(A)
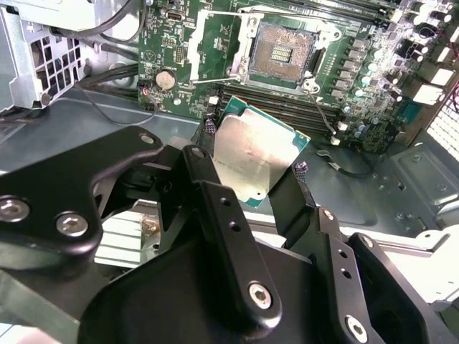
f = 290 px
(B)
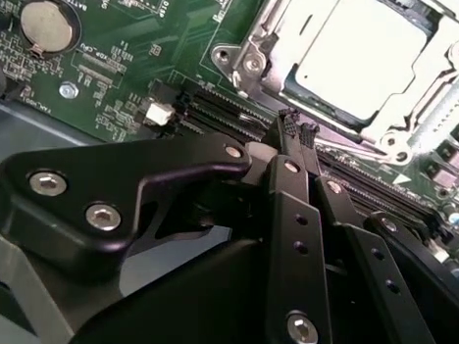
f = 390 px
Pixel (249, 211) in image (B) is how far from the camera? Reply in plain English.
11.6 cm or so.
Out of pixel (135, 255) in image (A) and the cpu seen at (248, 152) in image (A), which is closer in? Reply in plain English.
It looks like the cpu seen at (248, 152) in image (A) is nearer.
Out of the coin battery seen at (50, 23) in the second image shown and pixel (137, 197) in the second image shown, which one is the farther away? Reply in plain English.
The coin battery seen at (50, 23) in the second image shown is deeper.
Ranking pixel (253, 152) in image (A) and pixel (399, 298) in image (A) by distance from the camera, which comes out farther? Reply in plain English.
Pixel (253, 152) in image (A) is the more distant one.
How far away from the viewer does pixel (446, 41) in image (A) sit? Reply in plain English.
I'd estimate 26.5 cm.
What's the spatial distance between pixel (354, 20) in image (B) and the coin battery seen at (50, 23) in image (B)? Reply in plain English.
My estimate is 11.8 cm.
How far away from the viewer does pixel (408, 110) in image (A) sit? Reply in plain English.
Approximately 31.2 cm.
